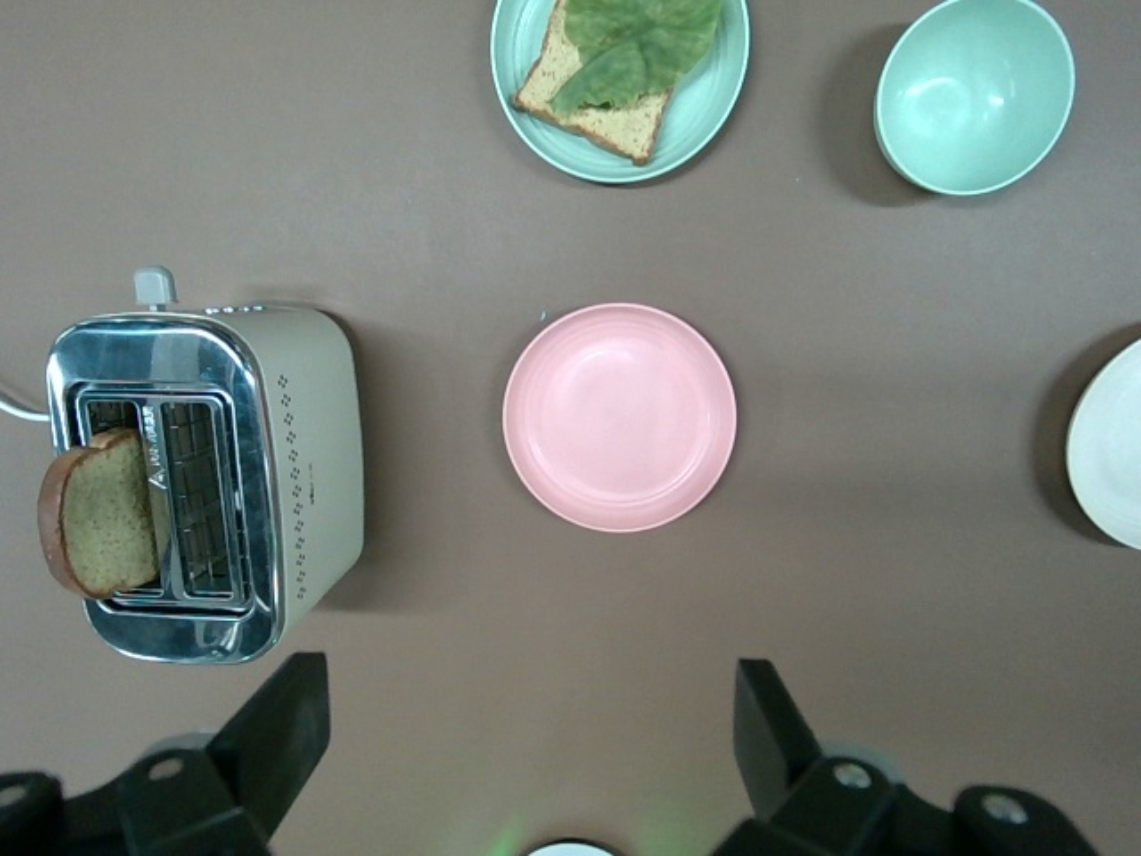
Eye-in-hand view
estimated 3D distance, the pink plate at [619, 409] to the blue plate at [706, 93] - 0.263 m
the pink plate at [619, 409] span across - 0.199 m
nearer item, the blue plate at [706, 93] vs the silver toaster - The silver toaster
